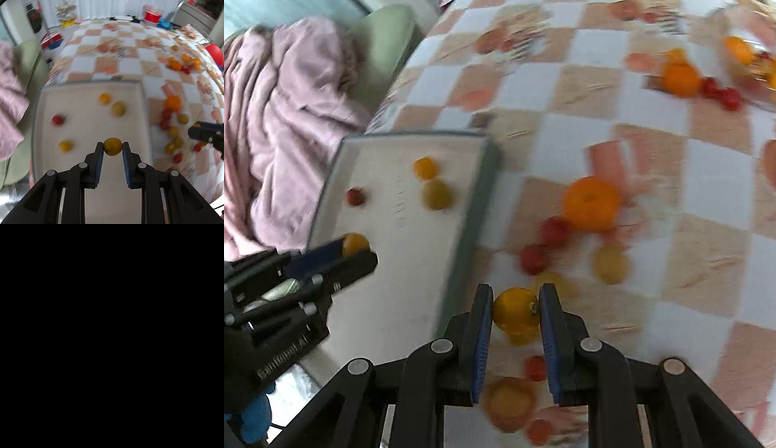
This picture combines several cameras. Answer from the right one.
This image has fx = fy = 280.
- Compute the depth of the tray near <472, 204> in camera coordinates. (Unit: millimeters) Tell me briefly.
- The tray near <472, 204> is at a depth of 207 millimetres.
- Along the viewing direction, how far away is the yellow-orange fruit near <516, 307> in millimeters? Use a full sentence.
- The camera is separated from the yellow-orange fruit near <516, 307> by 117 millimetres.
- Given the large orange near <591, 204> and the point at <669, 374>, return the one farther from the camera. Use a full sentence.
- Comparing how far the large orange near <591, 204> and the point at <669, 374> are from the camera, the farther is the large orange near <591, 204>.
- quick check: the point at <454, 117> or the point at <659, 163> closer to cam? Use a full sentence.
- When the point at <454, 117> and the point at <659, 163> are compared by distance to the camera, the closer is the point at <659, 163>.
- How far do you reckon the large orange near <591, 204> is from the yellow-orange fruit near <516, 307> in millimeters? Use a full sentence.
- The distance separating the large orange near <591, 204> and the yellow-orange fruit near <516, 307> is roughly 90 millimetres.
